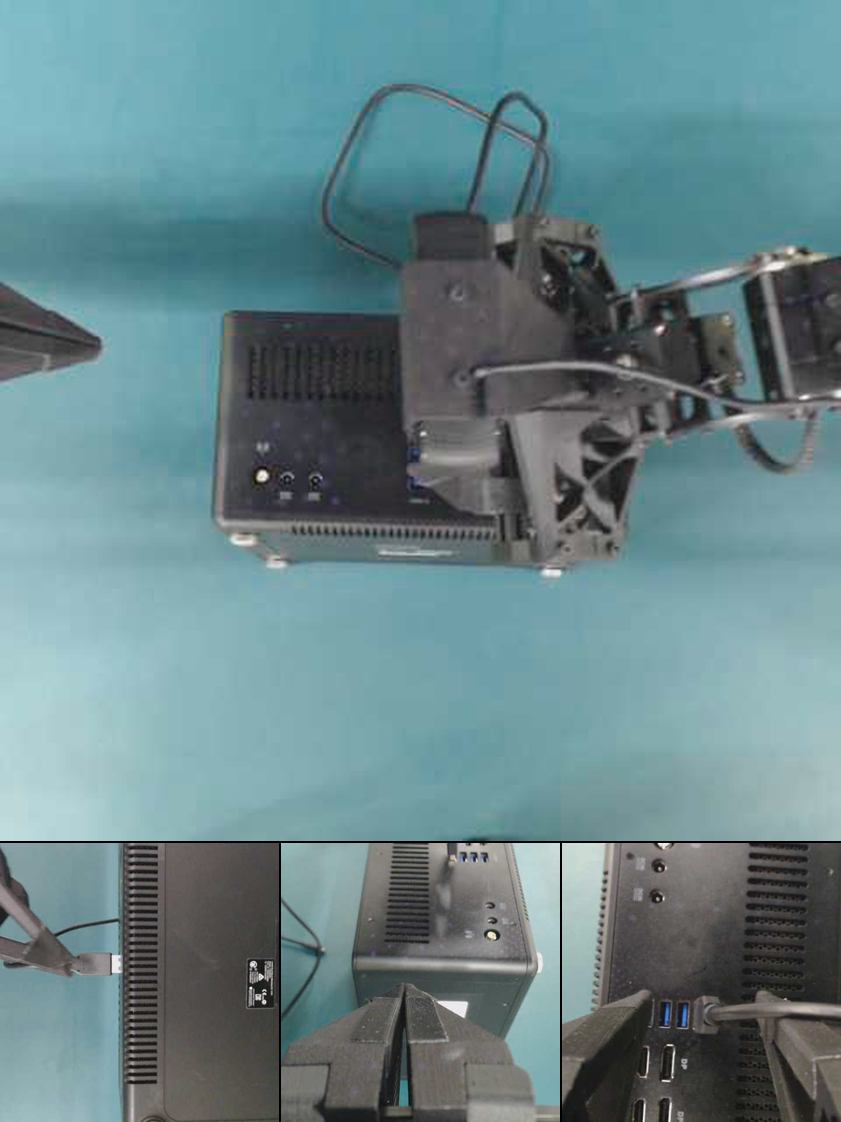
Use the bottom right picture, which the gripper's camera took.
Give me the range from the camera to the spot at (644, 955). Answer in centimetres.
19.9 centimetres

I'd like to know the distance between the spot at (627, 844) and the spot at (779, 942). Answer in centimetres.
8.7 centimetres

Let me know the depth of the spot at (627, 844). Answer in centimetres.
20.6 centimetres

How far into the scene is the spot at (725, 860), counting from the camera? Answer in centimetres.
20.6 centimetres

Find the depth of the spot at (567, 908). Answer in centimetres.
38.6 centimetres

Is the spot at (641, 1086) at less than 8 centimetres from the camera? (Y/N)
N

